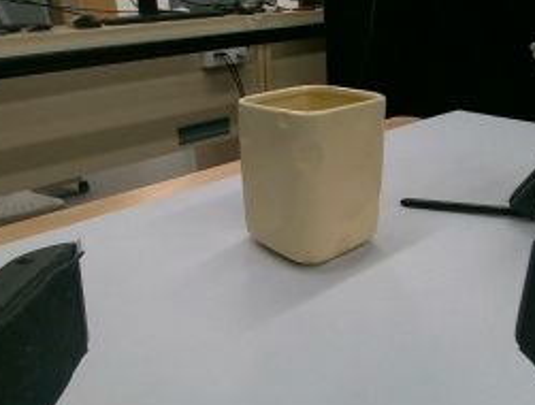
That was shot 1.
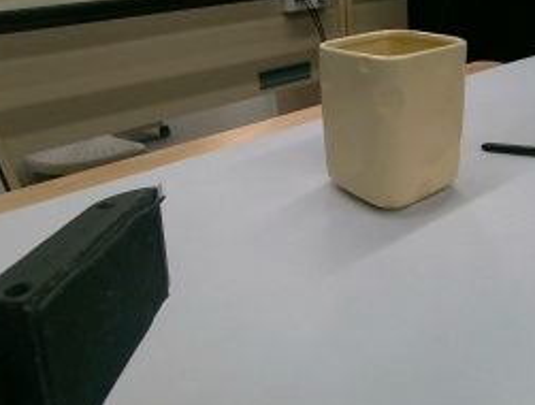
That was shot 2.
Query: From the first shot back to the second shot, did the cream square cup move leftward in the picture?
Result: no
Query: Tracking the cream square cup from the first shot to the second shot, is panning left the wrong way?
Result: yes
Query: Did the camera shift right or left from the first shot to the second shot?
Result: left
